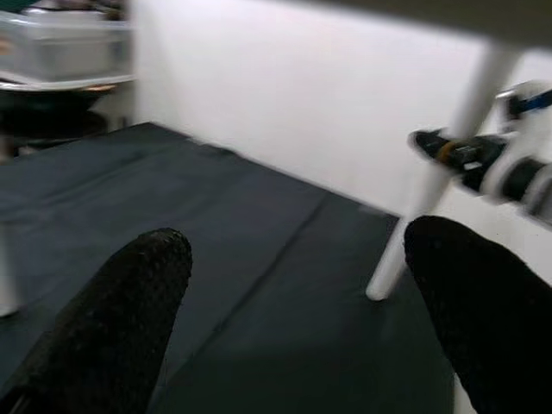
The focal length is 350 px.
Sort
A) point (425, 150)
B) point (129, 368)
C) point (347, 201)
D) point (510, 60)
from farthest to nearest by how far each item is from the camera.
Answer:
point (347, 201) > point (425, 150) > point (510, 60) > point (129, 368)

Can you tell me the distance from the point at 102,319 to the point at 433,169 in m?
0.398

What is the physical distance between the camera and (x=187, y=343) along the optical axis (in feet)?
1.388

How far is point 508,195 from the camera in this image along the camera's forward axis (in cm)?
35.4

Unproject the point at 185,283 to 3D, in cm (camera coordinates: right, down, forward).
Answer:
(-2.6, 2.1, 9.5)

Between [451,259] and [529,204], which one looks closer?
[451,259]

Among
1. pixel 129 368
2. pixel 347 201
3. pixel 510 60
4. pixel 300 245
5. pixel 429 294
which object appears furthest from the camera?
pixel 347 201

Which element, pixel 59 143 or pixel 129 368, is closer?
pixel 129 368

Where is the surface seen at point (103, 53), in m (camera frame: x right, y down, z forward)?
(-0.436, -0.379, 0.869)

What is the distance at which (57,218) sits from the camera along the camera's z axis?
1.921 ft

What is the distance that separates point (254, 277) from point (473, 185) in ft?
1.042

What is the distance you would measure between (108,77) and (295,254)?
699 mm

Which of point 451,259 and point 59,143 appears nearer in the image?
point 451,259

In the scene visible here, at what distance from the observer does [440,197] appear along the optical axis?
0.415m

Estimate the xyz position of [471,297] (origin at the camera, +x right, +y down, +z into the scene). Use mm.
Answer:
(39, 19, 72)

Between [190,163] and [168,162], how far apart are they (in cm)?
4.9

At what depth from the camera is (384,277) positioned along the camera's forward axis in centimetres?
50.4

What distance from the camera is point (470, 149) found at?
0.360m

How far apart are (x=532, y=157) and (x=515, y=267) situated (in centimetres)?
34.4

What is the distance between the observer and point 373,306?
0.505 m

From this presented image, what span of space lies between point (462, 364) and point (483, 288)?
0.058 ft

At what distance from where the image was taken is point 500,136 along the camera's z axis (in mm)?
366

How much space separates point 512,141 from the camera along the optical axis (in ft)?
1.148
